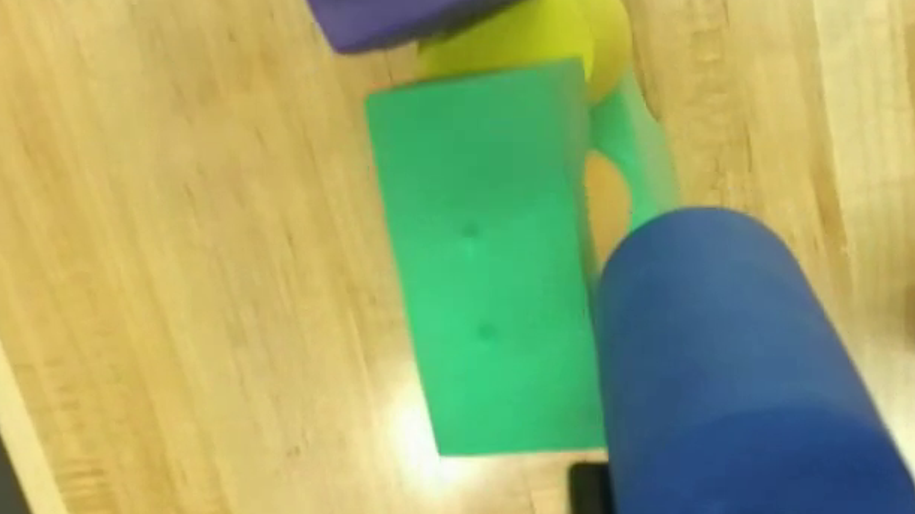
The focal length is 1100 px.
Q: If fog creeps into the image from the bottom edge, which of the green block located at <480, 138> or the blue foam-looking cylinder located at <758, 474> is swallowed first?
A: the blue foam-looking cylinder
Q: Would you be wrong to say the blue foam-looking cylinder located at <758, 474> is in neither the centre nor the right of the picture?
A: yes
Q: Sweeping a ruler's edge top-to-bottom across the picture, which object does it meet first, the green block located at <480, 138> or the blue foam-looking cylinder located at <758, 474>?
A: the green block
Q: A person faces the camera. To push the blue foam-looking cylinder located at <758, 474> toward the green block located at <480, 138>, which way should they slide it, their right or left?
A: right
